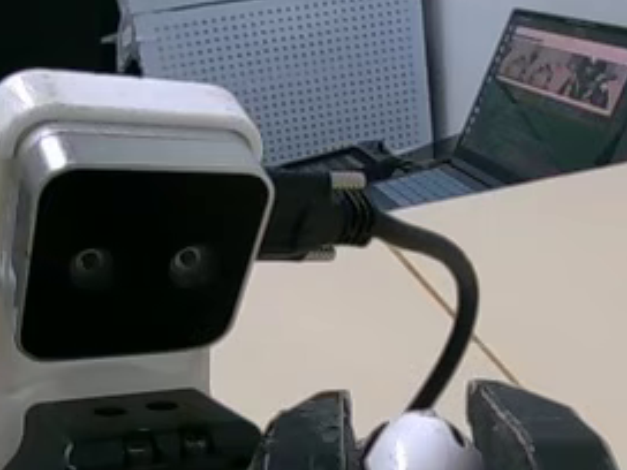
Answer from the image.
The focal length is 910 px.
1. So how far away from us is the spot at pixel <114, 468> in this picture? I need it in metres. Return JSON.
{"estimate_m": 0.153}
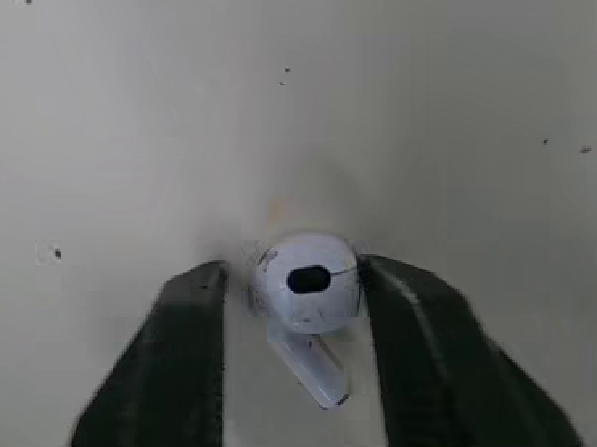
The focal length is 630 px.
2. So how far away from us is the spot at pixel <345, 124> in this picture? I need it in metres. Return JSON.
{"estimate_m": 0.098}
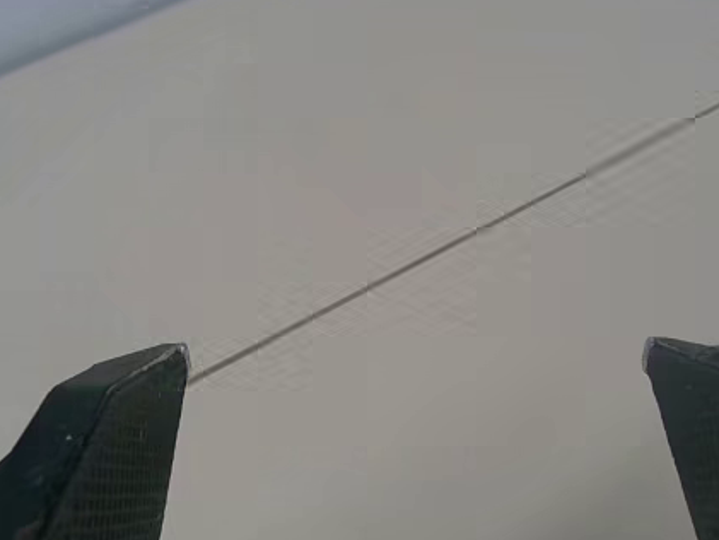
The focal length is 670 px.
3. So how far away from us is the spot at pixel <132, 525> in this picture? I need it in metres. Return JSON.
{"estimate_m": 0.075}
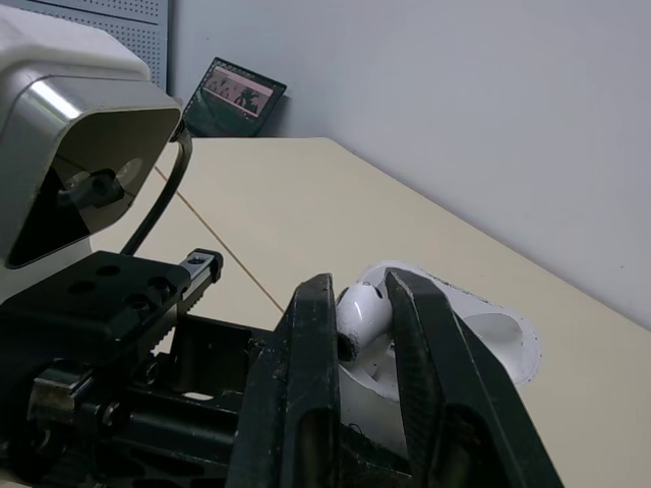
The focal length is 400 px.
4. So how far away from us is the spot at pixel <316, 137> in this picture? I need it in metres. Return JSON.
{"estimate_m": 0.844}
